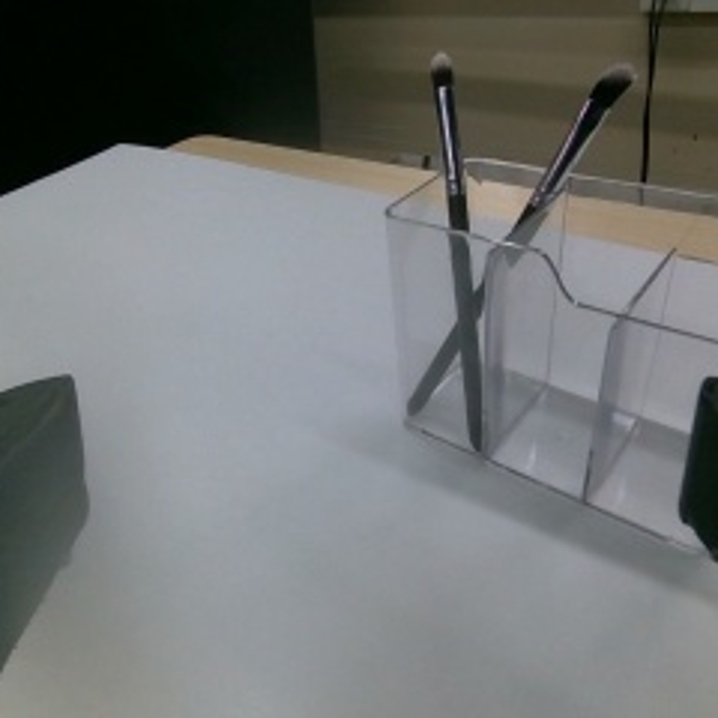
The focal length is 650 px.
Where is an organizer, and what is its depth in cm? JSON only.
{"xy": [644, 291], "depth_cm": 20.7}
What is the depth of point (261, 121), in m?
1.33
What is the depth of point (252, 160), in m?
0.65
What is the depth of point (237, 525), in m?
0.26
